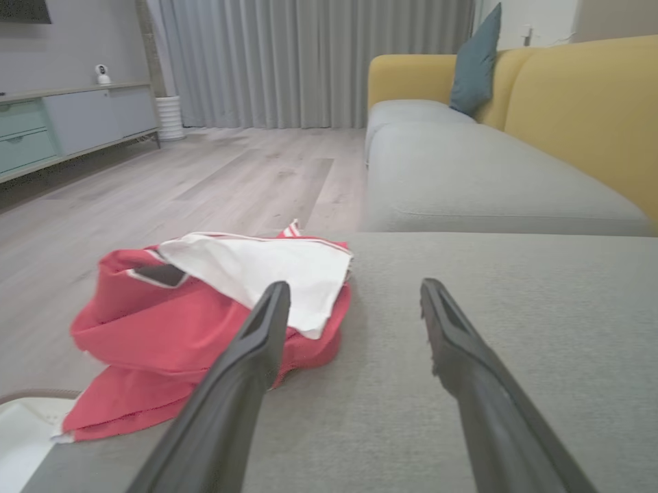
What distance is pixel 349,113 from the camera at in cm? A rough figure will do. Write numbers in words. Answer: three hundred seventy centimetres
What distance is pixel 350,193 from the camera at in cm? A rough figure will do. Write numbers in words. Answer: one hundred seventy-nine centimetres
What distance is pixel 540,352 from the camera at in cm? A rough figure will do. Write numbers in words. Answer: twenty-five centimetres
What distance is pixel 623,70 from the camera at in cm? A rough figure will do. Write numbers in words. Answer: seventy-seven centimetres
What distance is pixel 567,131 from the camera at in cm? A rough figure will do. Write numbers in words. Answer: ninety-nine centimetres
